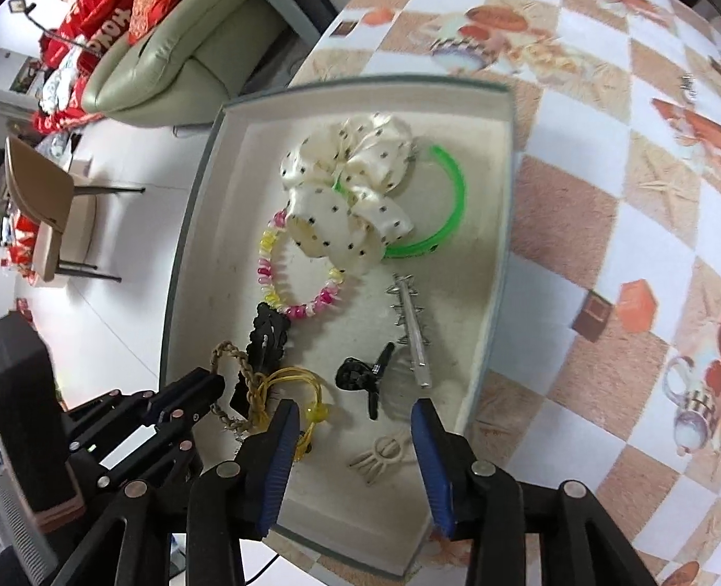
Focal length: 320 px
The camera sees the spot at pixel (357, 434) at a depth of 0.182 m.
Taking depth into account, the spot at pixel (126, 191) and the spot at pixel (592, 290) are 1.725 m apart.
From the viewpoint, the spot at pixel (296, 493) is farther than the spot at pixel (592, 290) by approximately 0.046 m.
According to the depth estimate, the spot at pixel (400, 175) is 0.166 m from the camera.
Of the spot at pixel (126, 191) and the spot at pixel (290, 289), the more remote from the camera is the spot at pixel (126, 191).
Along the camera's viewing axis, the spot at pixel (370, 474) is 0.177 m out.
